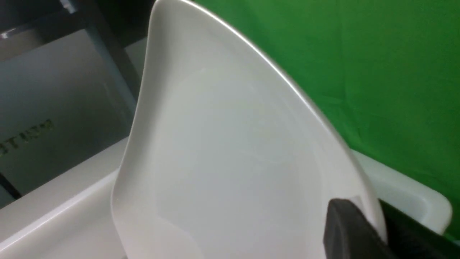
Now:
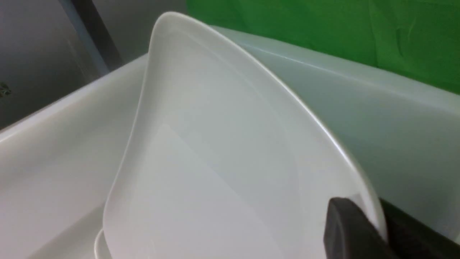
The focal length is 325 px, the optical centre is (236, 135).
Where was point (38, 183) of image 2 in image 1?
[107, 220]
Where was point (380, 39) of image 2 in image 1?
[348, 130]
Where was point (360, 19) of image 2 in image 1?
[336, 115]
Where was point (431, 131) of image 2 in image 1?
[380, 196]
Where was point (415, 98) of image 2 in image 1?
[370, 174]
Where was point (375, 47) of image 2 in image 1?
[346, 134]
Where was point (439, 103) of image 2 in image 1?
[384, 178]
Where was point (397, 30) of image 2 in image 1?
[358, 127]
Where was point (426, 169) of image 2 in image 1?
hidden
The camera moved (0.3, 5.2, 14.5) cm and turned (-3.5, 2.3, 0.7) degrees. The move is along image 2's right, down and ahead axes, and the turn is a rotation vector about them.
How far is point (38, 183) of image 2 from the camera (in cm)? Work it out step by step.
In image 1: (107, 220)
Lens distortion: small
Without the rotation = (107, 220) rotated by (3.5, -2.3, -0.7) degrees = (95, 202)
Disparity in x = 95 - 38 = 57 px
Pixels from centre = 95 - 236 = -141 px
Depth = (focal length · move right - pixels from centre · move ahead) / disparity = (325 · 0.3 - (-141) · 14.5) / 57 = (97.5 - (-2044.5)) / 57 = 2142 / 57 = 37.6 cm
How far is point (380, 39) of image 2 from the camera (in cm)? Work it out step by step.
In image 1: (348, 130)
Lens distortion: small
Without the rotation = (348, 130) rotated by (3.5, -2.3, -0.7) degrees = (334, 109)
Disparity in y = 109 - 39 = 70 px
Pixels from centre = 109 - 135 = -26 px
Depth = (focal length · move down - pixels from centre · move ahead) / disparity = (325 · 5.2 - (-26) · 14.5) / 70 = (1690 - (-377)) / 70 = 2067 / 70 = 29.5 cm
